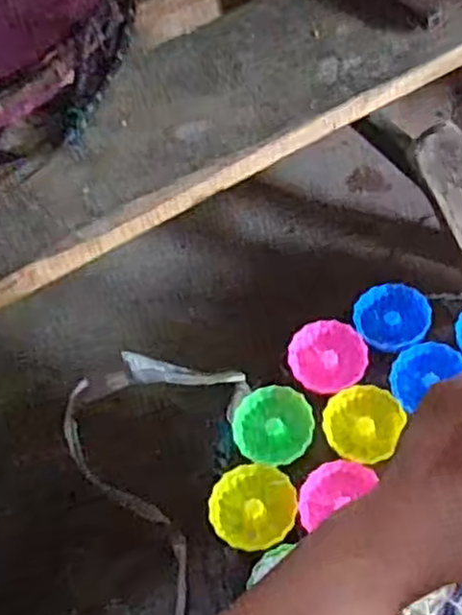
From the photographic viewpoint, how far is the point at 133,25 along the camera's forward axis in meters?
0.54

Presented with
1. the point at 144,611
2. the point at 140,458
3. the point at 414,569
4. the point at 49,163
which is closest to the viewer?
the point at 414,569

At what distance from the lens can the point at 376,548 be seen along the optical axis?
29.0 centimetres

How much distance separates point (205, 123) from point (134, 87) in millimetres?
63

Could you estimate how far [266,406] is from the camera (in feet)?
1.86

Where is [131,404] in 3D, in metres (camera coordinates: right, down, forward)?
(-0.119, 0.116, 0.874)

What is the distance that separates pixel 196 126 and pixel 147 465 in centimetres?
49.8

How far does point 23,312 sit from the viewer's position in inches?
37.91

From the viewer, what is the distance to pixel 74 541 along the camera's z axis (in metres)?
0.79

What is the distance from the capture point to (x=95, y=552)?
2.551 ft

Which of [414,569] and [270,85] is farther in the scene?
[270,85]

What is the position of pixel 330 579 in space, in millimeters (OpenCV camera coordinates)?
(41, 111, 296)

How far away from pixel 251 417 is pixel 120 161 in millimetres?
224

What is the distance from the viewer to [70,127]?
19.14 inches

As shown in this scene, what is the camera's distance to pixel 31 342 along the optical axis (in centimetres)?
95.8

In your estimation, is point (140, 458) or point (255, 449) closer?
point (255, 449)

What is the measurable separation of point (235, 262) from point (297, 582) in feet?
2.30

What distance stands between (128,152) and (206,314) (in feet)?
1.69

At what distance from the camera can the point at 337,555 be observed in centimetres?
29.8

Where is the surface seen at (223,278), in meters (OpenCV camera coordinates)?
(-0.010, -0.040, 0.980)

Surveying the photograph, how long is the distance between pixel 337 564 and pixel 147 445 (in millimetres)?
598

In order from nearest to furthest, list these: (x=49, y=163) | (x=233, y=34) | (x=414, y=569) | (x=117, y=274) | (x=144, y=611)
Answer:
(x=414, y=569)
(x=49, y=163)
(x=233, y=34)
(x=144, y=611)
(x=117, y=274)
